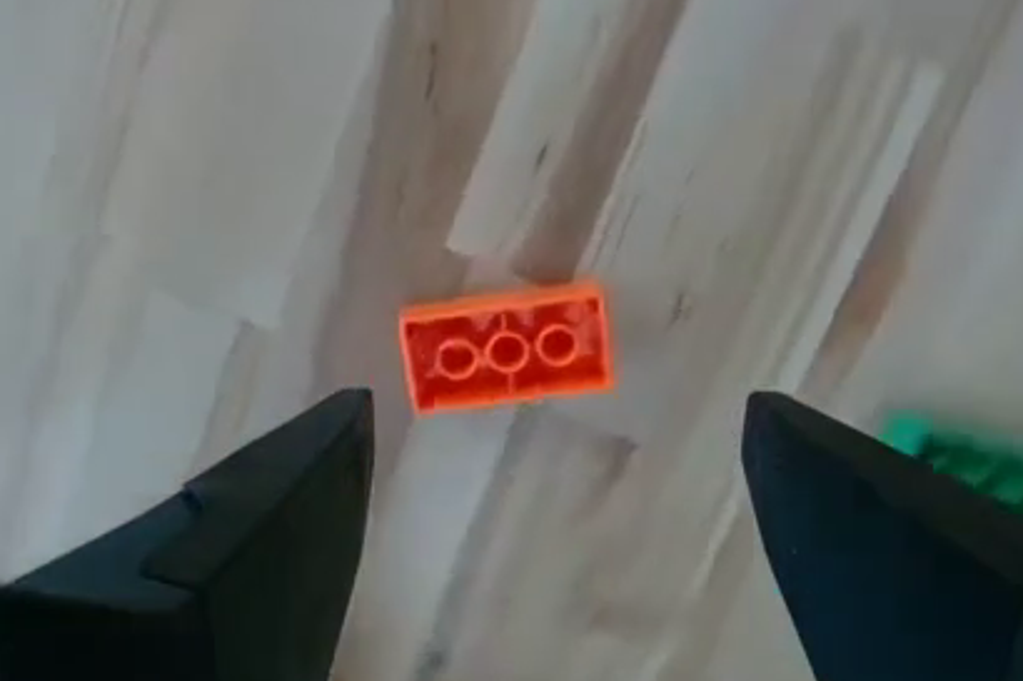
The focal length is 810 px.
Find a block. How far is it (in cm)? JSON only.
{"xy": [502, 347], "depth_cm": 26.3}
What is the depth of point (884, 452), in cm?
8.7
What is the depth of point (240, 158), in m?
0.27
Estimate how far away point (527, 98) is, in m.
0.27
